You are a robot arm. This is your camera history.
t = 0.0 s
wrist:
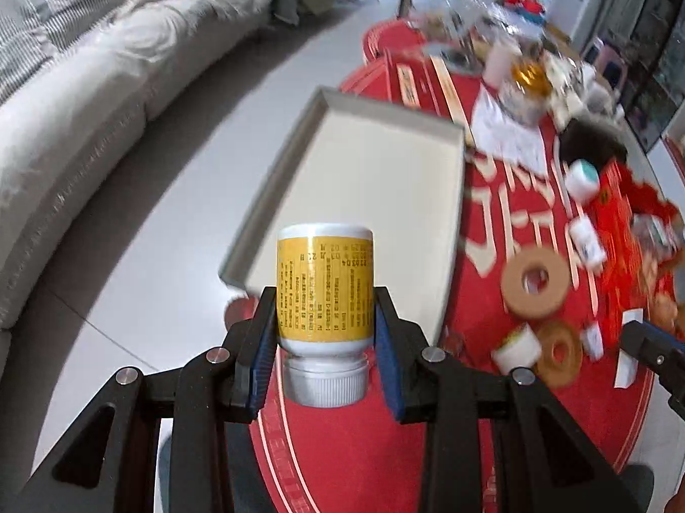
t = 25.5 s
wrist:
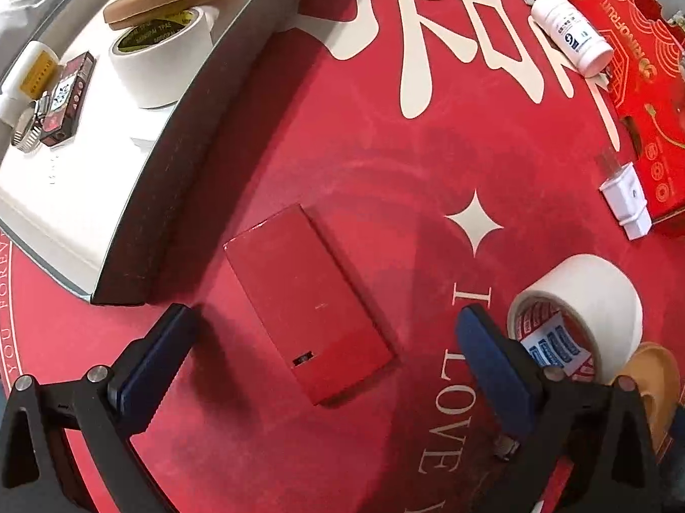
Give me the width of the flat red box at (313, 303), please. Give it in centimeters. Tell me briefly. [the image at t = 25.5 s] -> The flat red box at (313, 303) is approximately 3.4 centimetres in width.
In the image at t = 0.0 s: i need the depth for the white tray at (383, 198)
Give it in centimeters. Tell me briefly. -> Relative to the camera, the white tray at (383, 198) sits at a depth of 35.6 centimetres.
